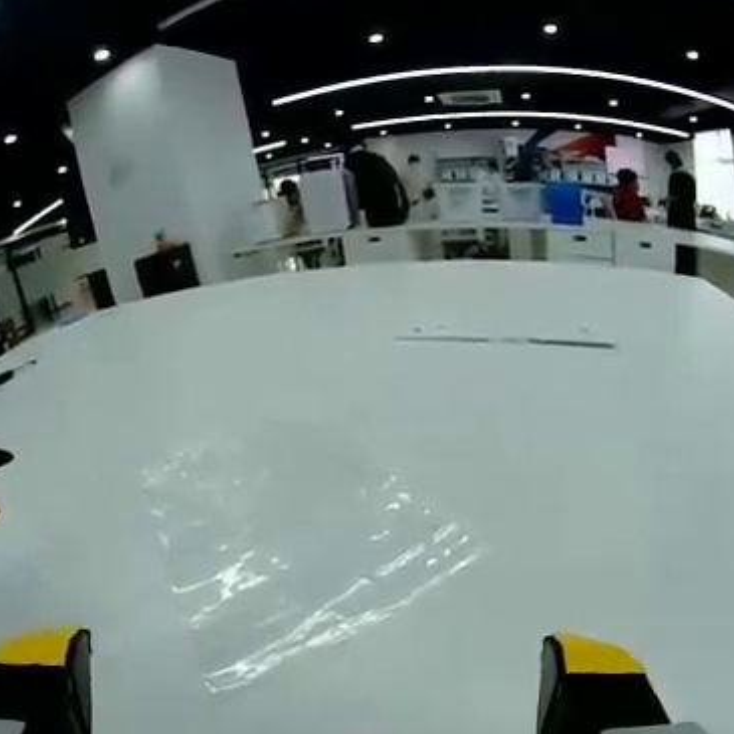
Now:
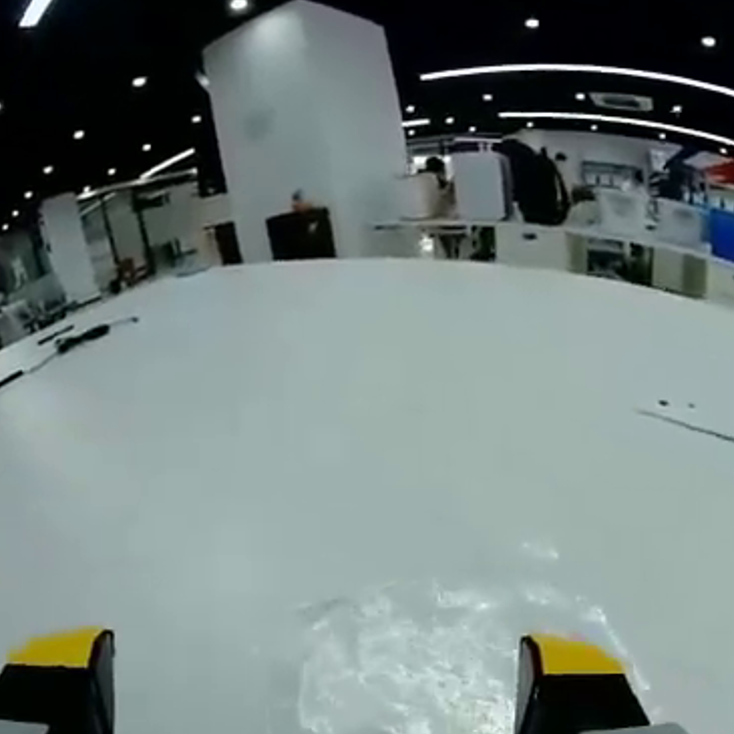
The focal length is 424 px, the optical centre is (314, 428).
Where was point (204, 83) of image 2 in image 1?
[69, 134]
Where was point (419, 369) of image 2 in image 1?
[244, 348]
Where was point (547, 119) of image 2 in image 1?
[399, 125]
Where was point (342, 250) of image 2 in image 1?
[206, 280]
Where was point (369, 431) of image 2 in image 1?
[206, 387]
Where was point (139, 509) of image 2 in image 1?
[67, 457]
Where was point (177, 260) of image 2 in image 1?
[54, 314]
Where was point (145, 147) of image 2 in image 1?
[16, 204]
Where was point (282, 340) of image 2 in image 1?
[151, 352]
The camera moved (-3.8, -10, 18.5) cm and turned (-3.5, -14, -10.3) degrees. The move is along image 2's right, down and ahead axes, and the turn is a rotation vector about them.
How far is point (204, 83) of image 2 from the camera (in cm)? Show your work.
Match in image 1: (69, 134)
Lens distortion: too large to triangulate
Depth by eye ≈ 211.9 cm
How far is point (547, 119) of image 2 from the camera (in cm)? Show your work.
Match in image 1: (399, 125)
Lens distortion: too large to triangulate
Depth by eye ≈ 416.5 cm
